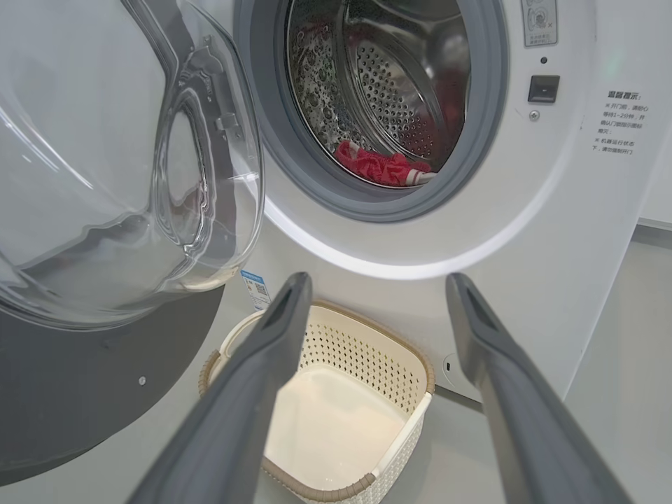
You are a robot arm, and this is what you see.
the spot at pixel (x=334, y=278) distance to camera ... 19.4 inches
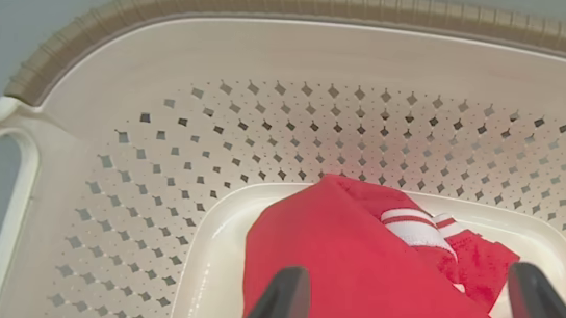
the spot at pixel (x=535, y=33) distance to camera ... 6.7 inches
